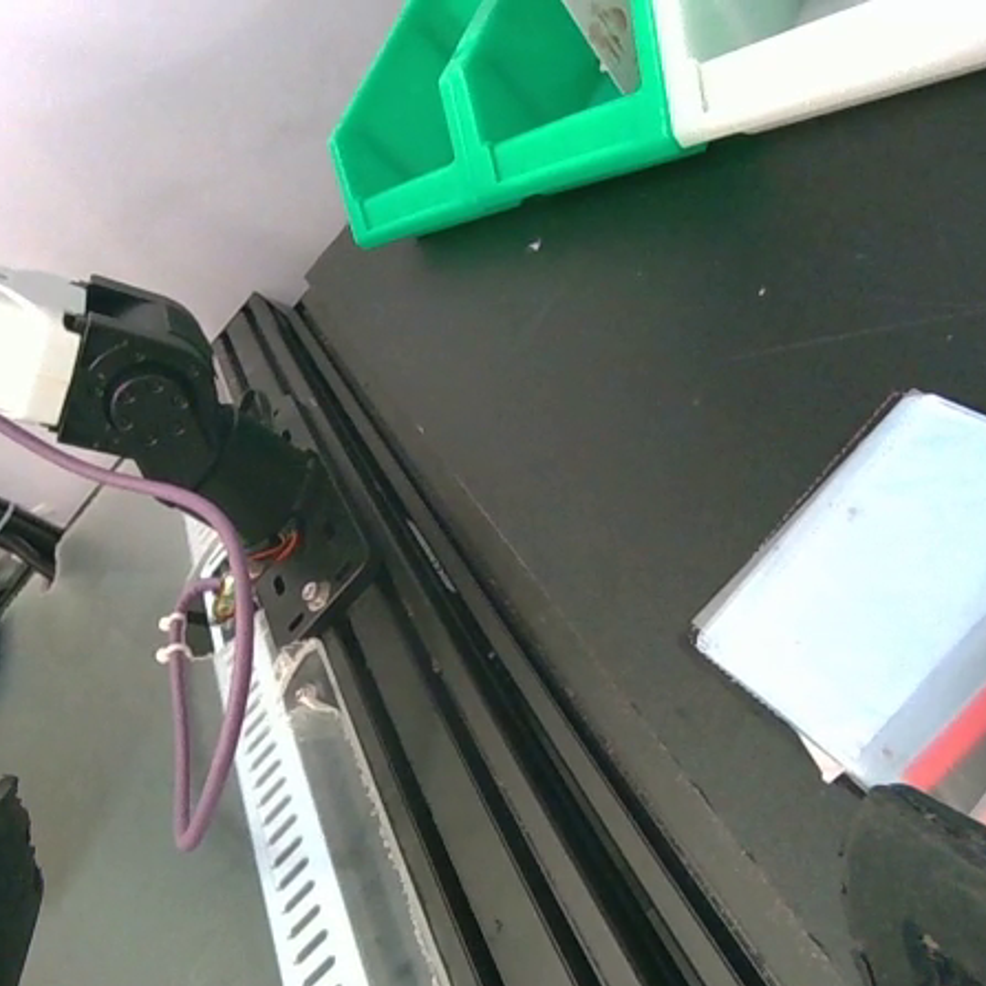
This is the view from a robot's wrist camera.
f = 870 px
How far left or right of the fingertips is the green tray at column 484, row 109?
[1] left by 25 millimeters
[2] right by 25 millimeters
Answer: 2
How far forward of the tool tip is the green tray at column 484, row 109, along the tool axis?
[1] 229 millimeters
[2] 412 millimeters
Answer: 2
